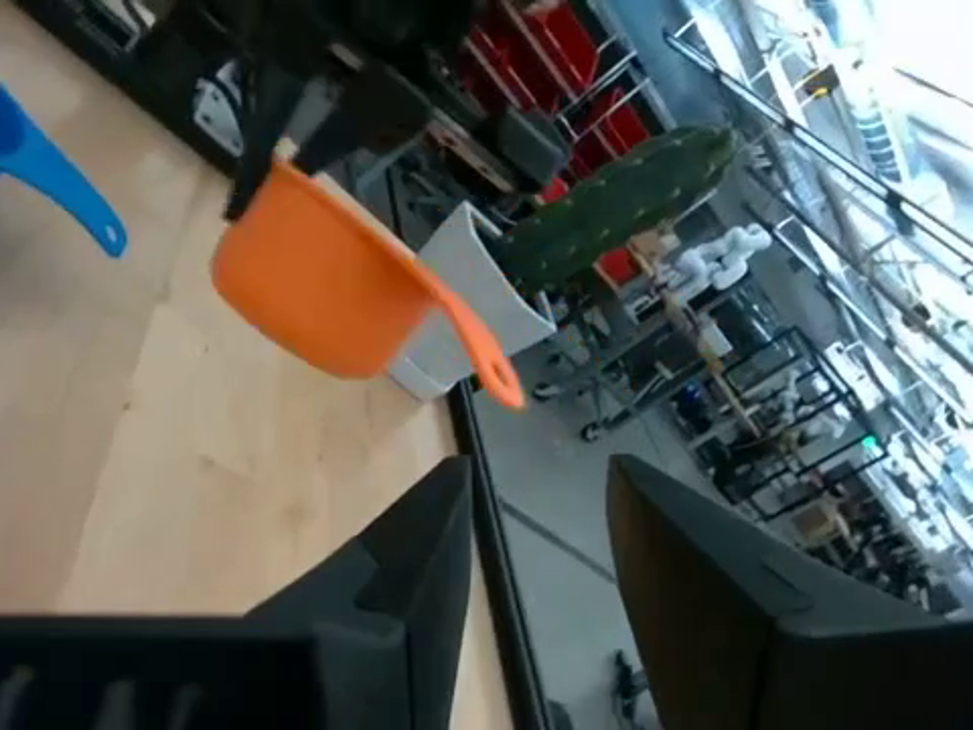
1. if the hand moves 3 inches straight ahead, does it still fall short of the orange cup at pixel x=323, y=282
yes
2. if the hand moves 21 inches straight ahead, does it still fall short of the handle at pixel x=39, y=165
no
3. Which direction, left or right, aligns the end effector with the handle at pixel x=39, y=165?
left
